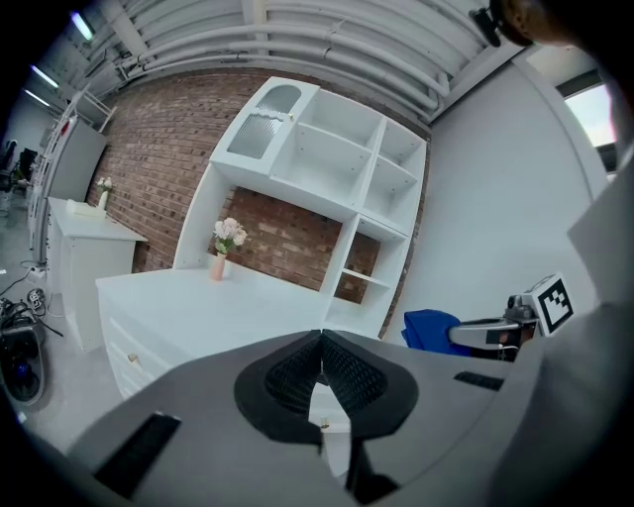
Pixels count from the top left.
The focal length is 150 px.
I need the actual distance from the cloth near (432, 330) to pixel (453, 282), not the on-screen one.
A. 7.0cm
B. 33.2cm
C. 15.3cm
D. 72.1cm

D. 72.1cm

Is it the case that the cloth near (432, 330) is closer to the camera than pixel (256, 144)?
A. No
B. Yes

B. Yes

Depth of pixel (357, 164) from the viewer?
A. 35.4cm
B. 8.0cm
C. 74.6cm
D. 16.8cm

C. 74.6cm

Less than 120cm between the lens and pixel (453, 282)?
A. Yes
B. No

A. Yes

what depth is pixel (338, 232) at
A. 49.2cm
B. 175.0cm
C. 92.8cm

C. 92.8cm

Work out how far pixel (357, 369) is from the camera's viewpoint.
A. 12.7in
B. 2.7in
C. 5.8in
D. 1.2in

B. 2.7in

